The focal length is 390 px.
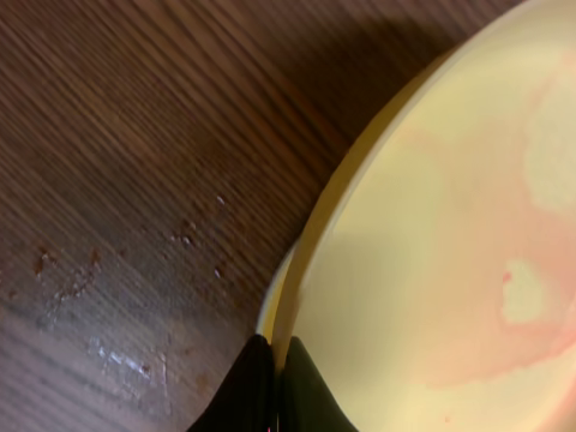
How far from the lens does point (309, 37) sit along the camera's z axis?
17.5 centimetres

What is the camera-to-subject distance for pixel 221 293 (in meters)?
0.185

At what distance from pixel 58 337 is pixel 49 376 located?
0.020 metres

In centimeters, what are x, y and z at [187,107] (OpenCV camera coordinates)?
(-4.4, -4.8, 17.0)

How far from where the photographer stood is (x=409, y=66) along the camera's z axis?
183mm

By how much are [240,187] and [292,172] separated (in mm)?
25

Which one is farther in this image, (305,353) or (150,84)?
(150,84)

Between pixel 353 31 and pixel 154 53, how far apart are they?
89 millimetres

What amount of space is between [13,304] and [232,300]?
0.325 feet

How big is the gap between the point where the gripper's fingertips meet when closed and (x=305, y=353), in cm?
1.6

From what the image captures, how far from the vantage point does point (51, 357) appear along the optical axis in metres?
0.177

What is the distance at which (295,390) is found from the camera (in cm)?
6.6

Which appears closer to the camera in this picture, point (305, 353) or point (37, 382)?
point (305, 353)

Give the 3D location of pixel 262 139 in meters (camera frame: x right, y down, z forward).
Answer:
(-0.012, -0.035, 0.177)

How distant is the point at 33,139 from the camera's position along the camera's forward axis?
163 millimetres

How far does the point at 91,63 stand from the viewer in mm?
162

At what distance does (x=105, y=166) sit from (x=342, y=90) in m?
0.112

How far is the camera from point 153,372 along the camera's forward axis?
18.5 cm

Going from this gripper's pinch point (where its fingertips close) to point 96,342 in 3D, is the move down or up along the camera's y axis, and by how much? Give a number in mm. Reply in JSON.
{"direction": "down", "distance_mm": 26}

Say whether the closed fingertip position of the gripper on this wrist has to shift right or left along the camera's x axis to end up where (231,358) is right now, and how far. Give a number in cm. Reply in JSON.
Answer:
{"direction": "left", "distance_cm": 2.4}

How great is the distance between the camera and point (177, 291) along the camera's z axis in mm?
181

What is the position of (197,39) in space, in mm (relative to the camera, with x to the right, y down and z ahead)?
(-39, -77, 167)

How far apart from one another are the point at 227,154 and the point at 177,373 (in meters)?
0.109

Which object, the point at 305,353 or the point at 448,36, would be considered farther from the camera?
the point at 448,36

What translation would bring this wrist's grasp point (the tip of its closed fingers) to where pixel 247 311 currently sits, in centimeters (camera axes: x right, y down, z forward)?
(-1.5, 1.2, 9.3)
